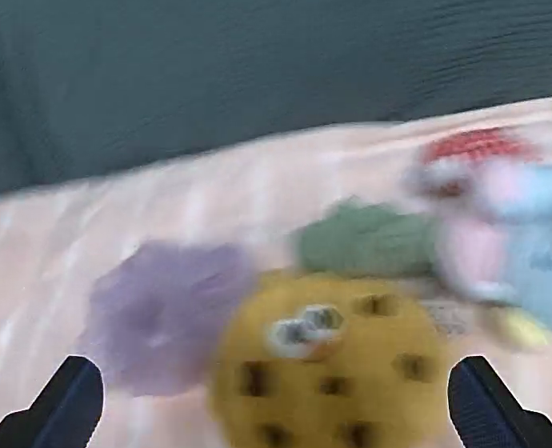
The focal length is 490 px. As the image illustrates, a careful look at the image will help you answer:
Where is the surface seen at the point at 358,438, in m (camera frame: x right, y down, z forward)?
(0.037, 0.097, 0.207)

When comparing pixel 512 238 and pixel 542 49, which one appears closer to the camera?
pixel 512 238

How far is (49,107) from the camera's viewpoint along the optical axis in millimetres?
401

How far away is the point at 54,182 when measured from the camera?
0.456m

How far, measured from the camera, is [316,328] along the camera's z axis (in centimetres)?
25.0

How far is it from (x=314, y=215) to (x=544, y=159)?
0.164 m

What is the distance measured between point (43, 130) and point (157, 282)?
22.5cm

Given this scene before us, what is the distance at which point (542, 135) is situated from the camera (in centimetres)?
30.9

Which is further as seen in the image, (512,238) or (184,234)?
(184,234)

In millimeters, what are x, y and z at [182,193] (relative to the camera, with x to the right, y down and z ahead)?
(-75, -25, 390)

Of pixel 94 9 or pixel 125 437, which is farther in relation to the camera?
pixel 94 9

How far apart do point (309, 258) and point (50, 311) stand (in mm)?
212

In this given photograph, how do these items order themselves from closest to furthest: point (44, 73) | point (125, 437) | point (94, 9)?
point (125, 437) → point (94, 9) → point (44, 73)

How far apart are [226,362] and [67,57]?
28.2 cm

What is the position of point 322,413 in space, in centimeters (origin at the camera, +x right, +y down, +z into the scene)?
(2.2, 8.9, 21.9)

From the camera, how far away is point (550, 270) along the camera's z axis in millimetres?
197

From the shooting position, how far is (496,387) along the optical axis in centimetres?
9.1

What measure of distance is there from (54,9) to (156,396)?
30.5 centimetres

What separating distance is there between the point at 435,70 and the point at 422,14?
43mm

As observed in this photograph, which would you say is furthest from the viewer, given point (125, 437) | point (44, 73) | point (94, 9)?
point (44, 73)

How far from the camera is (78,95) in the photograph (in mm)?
386

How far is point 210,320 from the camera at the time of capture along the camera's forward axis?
271mm

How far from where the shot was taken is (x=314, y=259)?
28.1 centimetres
